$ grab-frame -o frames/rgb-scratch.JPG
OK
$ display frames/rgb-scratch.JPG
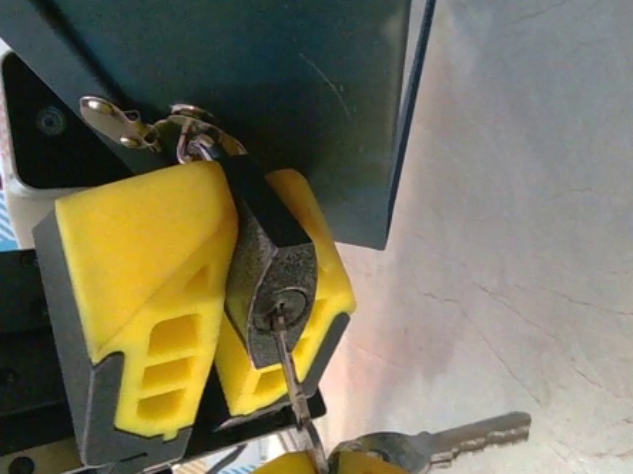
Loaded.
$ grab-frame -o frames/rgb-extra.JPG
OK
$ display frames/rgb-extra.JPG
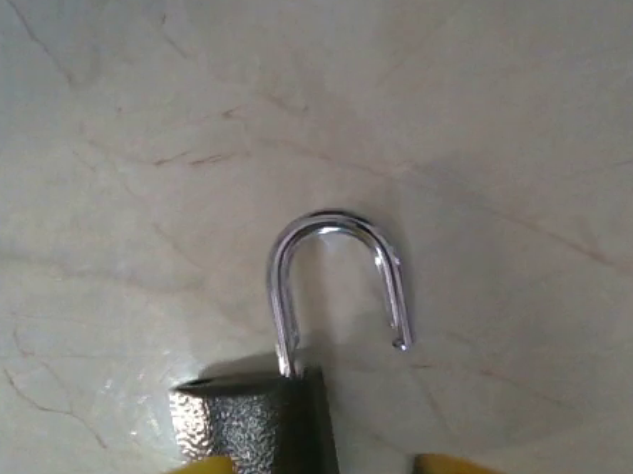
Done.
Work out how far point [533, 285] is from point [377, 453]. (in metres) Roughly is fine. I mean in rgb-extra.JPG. 0.05 meters.
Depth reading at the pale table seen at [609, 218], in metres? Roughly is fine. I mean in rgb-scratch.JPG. 0.16 meters.
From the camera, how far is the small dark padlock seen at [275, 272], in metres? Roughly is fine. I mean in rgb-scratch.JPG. 0.10 meters.
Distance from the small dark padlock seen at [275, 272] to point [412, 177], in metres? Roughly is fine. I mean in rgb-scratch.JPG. 0.18 meters.
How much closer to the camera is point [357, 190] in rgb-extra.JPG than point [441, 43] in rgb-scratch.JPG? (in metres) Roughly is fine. 0.12 meters.
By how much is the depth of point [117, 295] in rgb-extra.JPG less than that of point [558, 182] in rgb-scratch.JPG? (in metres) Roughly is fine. 0.05 meters.
